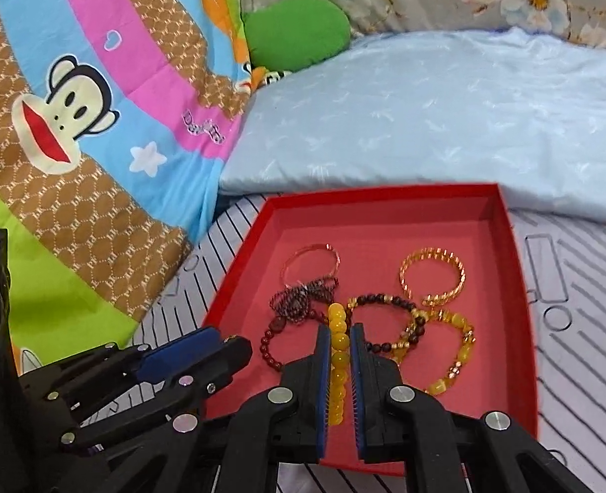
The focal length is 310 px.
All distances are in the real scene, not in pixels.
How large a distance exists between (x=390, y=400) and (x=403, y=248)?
231 millimetres

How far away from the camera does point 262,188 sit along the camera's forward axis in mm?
414

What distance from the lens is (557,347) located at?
0.162 m

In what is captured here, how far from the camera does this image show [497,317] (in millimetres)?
201

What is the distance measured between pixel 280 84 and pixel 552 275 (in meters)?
0.747

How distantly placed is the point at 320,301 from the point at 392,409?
0.206m

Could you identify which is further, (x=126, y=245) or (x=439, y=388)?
(x=126, y=245)

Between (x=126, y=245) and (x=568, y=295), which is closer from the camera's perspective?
(x=568, y=295)

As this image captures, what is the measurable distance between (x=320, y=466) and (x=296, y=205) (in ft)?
0.828

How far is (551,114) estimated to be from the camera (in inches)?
12.19

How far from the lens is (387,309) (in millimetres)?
244

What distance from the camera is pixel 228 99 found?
58.4cm

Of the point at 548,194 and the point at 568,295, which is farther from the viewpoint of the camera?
the point at 548,194

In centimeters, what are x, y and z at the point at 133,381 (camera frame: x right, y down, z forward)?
(-9.5, 7.1, 13.8)

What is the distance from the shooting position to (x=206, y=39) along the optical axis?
56.7 centimetres

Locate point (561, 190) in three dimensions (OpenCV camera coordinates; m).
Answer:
(0.250, -0.060, 0.220)

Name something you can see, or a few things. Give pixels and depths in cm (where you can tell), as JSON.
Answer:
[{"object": "tray", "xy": [520, 299], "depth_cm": 16.5}, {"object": "yellow bead bracelet", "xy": [339, 323]}]

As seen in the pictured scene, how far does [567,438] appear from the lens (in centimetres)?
11.5
